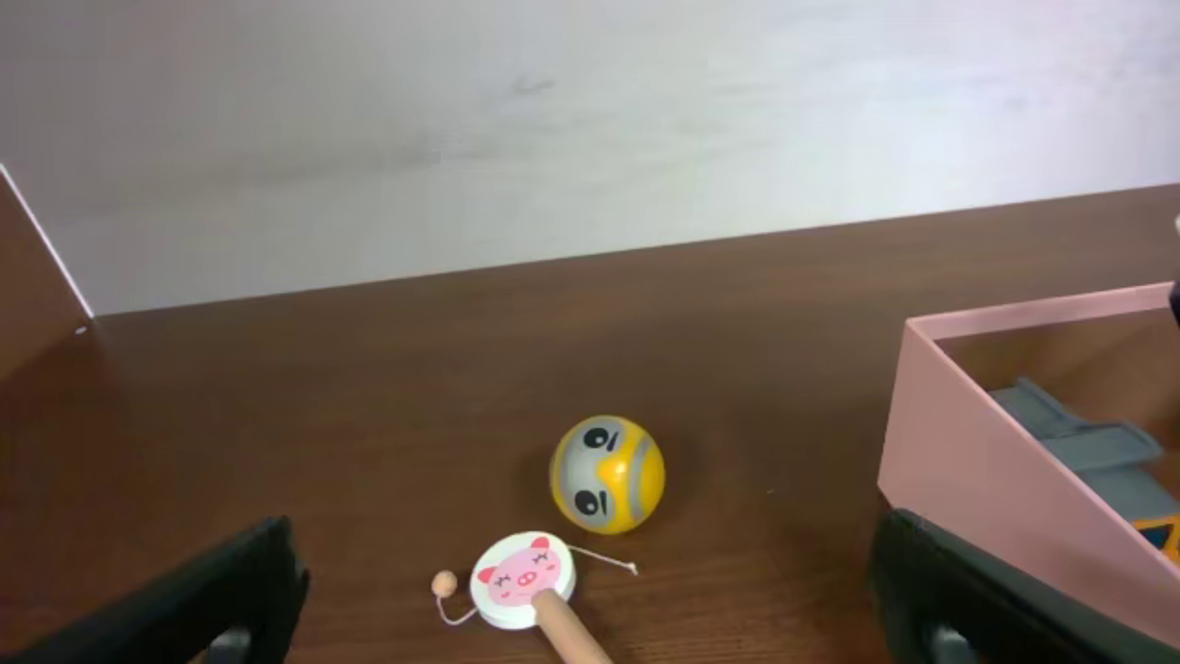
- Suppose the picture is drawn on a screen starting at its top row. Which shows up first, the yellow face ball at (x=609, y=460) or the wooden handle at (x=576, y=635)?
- the yellow face ball
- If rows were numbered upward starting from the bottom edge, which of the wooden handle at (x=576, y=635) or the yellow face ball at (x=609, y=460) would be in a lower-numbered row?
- the wooden handle
